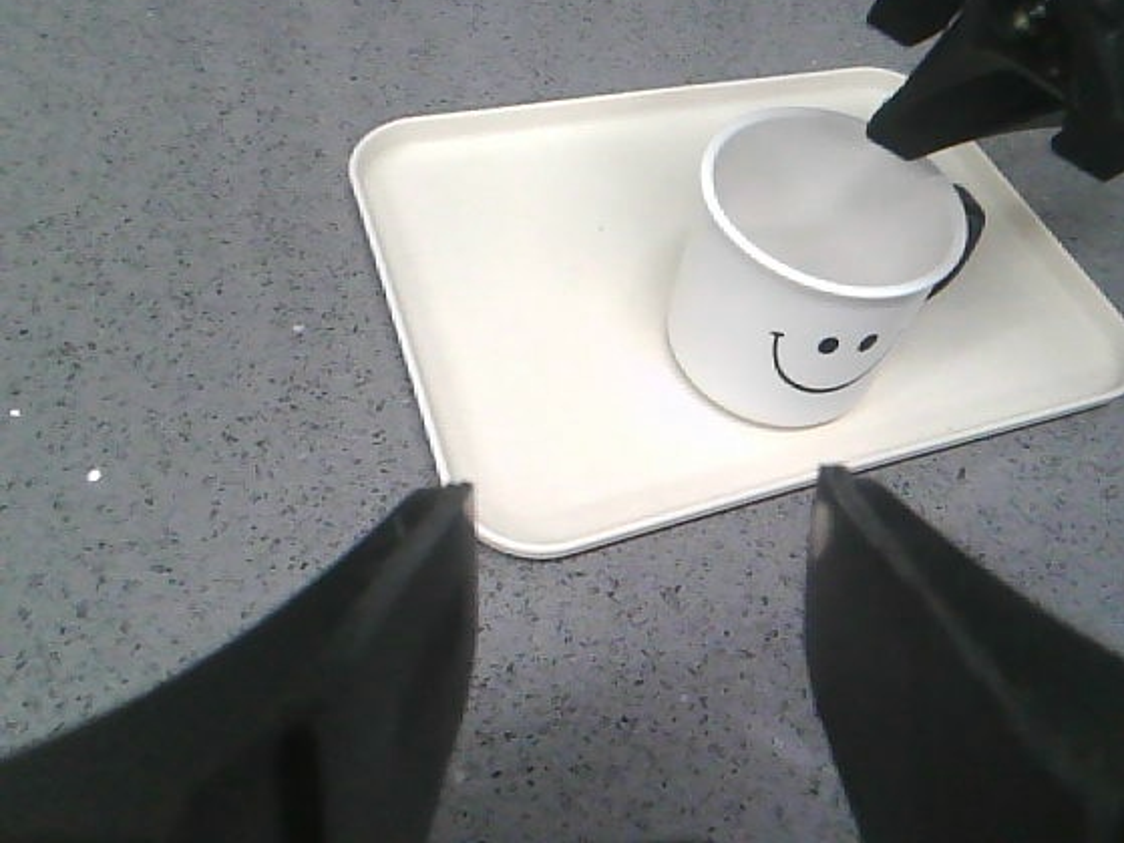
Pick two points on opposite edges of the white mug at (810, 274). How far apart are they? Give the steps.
Actual span ≈ 7.9 cm
Endpoints: (704, 203), (898, 333)
Span in pixels = √((898 - 704)² + (333 - 203)²) = 234 px
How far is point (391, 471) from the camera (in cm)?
33.6
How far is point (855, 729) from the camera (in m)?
0.101
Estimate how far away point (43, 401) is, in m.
0.332
